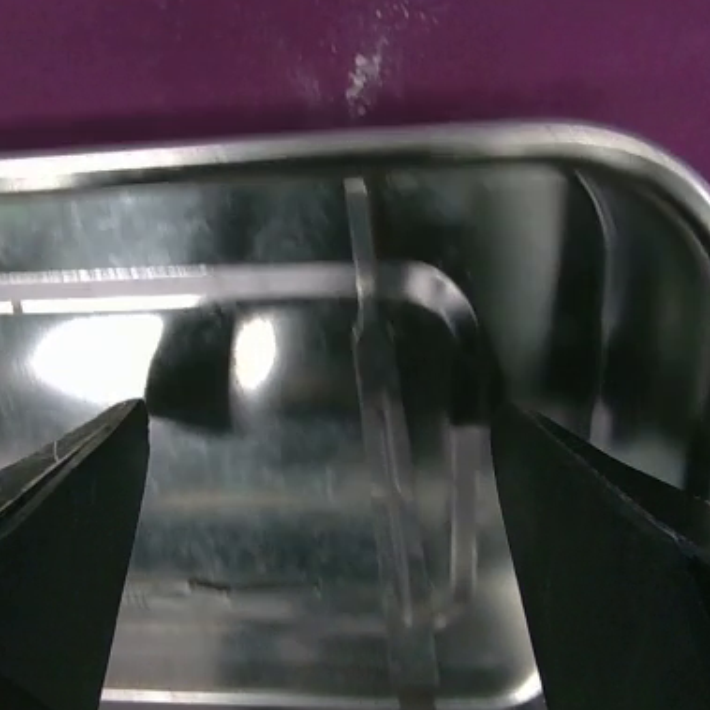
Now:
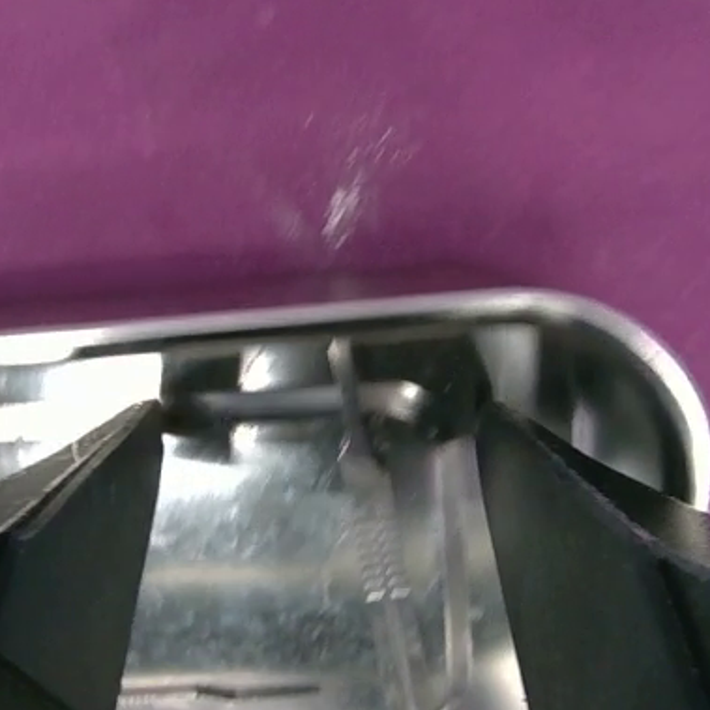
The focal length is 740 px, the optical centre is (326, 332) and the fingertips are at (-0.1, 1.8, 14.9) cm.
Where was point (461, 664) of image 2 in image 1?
[466, 570]
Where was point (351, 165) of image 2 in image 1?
[375, 28]
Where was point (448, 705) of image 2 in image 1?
[447, 613]
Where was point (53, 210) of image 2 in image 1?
[60, 63]
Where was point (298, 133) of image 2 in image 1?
out of view
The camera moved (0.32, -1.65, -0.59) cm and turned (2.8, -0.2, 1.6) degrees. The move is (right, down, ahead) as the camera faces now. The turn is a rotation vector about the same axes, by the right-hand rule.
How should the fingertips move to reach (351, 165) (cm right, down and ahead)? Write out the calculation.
In image 1: (375, 28)
Lens distortion: small
With the camera's turn undone = (375, 28) rotated by (-2.8, 0.2, -1.6) degrees = (369, 68)
Disparity in y = 68 - 165 = -97 px
Pixels from centre = 68 - 332 = -264 px
Depth = (focal length * move down - pixels from centre * move ahead) / disparity = (740 * (-1.65) - (-264) * (-0.59)) / (-97) = (-1221 - 155.76) / (-97) = -1376.76 / (-97) = 14.2 cm
Right of the camera = (x - centre x) * depth / focal length = (351 - 326) * 14.2 / 740 = 0.5 cm
Down from the camera = (y - centre y) * depth / focal length = (165 - 332) * 14.2 / 740 = -3.2 cm
Offset = (right, down, depth) - fingertips = (0.5, -3.2, 14.2) - (-0.1, 1.8, 14.9) = (0.6, -5.0, -0.7) cm
Between the fingers? no
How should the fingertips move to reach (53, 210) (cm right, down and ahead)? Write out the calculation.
In image 1: (60, 63)
Lens distortion: small
With the camera's turn undone = (60, 63) rotated by (-2.8, 0.2, -1.6) degrees = (60, 111)
Disparity in y = 111 - 210 = -99 px
Pixels from centre = 111 - 332 = -221 px
Depth = (focal length * move down - pixels from centre * move ahead) / disparity = (740 * (-1.65) - (-221) * (-0.59)) / (-99) = (-1221 - 130.39) / (-99) = -1351.39 / (-99) = 13.7 cm
Right of the camera = (x - centre x) * depth / focal length = (53 - 326) * 13.7 / 740 = -5.1 cm
Down from the camera = (y - centre y) * depth / focal length = (210 - 332) * 13.7 / 740 = -2.3 cm
Offset = (right, down, depth) - fingertips = (-5.1, -2.3, 13.7) - (-0.1, 1.8, 14.9) = (-5.0, -4.1, -1.2) cm
Between the fingers? no
